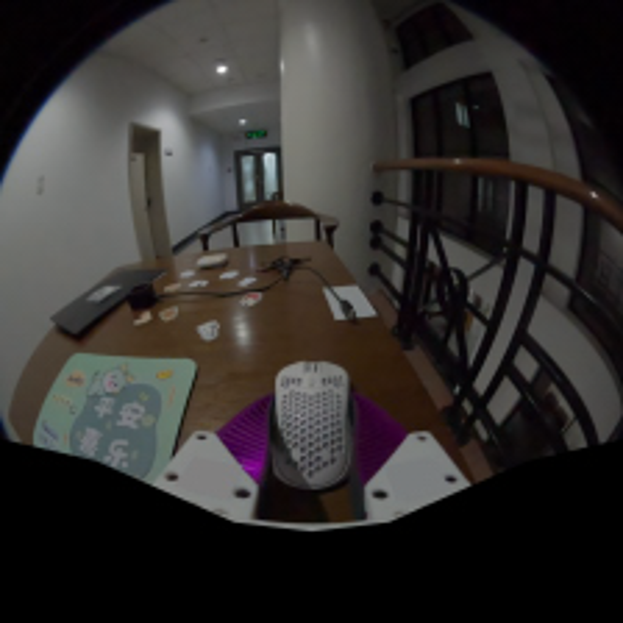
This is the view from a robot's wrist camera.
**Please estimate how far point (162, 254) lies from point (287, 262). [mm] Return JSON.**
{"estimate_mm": 3743}

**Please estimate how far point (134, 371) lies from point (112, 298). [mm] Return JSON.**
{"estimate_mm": 284}

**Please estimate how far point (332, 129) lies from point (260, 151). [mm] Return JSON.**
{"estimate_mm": 5720}

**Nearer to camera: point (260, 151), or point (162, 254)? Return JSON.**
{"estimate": "point (162, 254)"}

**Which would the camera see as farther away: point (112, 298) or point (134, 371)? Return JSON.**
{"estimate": "point (112, 298)"}

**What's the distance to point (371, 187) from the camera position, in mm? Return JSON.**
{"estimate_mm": 1336}

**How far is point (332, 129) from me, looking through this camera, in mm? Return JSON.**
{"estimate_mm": 1174}

